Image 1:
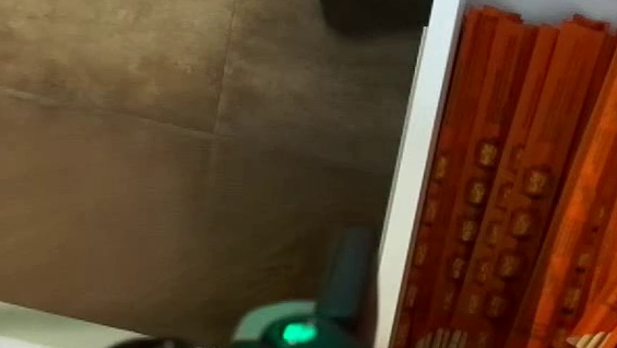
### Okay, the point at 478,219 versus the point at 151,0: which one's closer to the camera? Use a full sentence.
Between the point at 478,219 and the point at 151,0, the lens is nearest to the point at 478,219.

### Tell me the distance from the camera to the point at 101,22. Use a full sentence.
Seen from the camera, the point at 101,22 lies at a depth of 137 centimetres.

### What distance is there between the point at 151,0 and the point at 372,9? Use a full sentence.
The distance of the point at 151,0 from the point at 372,9 is about 36 centimetres.

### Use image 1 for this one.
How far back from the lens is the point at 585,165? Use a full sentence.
The camera is separated from the point at 585,165 by 46 centimetres.

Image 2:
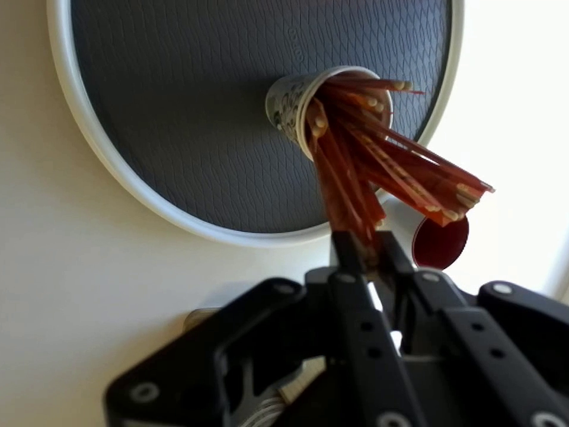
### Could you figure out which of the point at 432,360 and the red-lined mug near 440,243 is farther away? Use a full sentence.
As for the point at 432,360 and the red-lined mug near 440,243, the farther away is the red-lined mug near 440,243.

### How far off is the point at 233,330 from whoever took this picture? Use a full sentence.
The camera sees the point at 233,330 at a depth of 10 centimetres.

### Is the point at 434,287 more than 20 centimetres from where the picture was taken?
no

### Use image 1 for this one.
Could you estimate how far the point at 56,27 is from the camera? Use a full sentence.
The depth of the point at 56,27 is 139 centimetres.

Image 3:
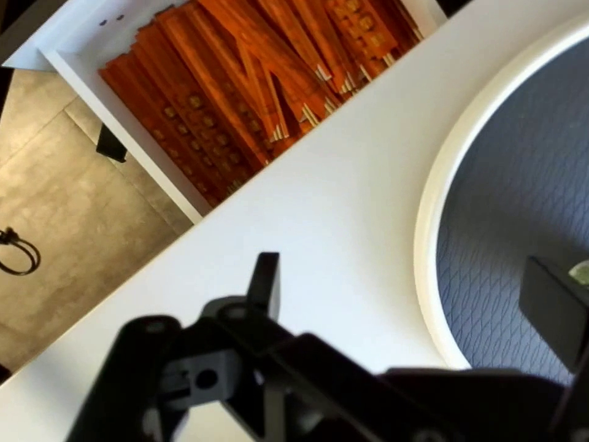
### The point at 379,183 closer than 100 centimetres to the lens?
yes

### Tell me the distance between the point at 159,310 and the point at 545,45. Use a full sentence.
Between the point at 159,310 and the point at 545,45, the distance is 44 centimetres.

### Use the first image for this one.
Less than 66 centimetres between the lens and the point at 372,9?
no

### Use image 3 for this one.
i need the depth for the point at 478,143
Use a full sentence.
In camera coordinates, the point at 478,143 has a depth of 40 centimetres.

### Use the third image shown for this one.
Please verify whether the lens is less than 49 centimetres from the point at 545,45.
yes

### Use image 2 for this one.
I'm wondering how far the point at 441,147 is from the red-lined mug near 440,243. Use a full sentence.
A string stretched from the red-lined mug near 440,243 to the point at 441,147 would measure 15 centimetres.

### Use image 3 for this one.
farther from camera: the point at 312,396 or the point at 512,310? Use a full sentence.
Seen from the camera, of the point at 312,396 and the point at 512,310 the further one is the point at 512,310.

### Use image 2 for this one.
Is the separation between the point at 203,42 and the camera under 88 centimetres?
yes

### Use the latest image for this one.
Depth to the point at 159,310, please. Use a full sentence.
The range from the camera to the point at 159,310 is 48 centimetres.

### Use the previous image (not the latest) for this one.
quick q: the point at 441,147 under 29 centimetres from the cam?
no

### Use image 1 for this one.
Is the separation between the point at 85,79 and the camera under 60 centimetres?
no

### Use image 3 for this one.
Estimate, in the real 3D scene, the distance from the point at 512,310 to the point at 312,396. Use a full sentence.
The distance of the point at 512,310 from the point at 312,396 is about 42 centimetres.

